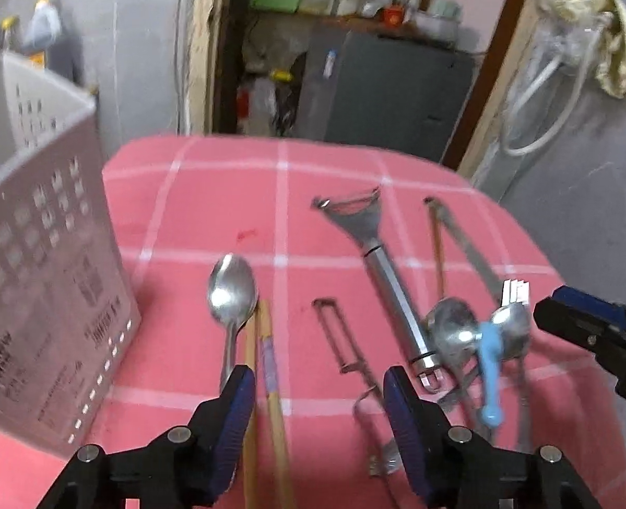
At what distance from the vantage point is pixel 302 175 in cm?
29.3

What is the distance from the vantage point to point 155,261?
216mm

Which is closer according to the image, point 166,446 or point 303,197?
point 166,446

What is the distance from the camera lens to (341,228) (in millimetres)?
258

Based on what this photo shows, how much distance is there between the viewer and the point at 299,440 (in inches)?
5.80

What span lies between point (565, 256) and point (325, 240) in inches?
26.45

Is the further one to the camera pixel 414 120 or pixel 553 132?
pixel 414 120

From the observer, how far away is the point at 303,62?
1338mm

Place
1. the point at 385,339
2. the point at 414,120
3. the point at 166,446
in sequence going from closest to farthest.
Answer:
1. the point at 166,446
2. the point at 385,339
3. the point at 414,120

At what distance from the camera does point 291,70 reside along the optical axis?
145.9 centimetres

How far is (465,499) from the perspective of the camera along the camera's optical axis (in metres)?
0.047

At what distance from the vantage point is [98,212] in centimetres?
11.8

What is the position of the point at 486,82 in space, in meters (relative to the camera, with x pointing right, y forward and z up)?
(0.448, 0.674, 0.468)

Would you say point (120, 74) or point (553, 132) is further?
point (553, 132)

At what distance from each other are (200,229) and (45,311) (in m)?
0.154

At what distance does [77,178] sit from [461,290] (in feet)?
0.836

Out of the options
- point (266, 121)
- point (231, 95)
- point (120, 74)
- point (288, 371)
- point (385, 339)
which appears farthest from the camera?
point (266, 121)

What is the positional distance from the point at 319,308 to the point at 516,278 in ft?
0.606

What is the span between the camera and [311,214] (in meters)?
0.265

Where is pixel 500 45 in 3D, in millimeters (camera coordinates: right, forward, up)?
(469, 597, 557)

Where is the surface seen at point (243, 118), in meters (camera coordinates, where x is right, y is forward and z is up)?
(-0.332, 1.440, 0.659)

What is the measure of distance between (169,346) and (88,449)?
118 millimetres

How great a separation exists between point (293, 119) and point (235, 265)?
5.035 feet
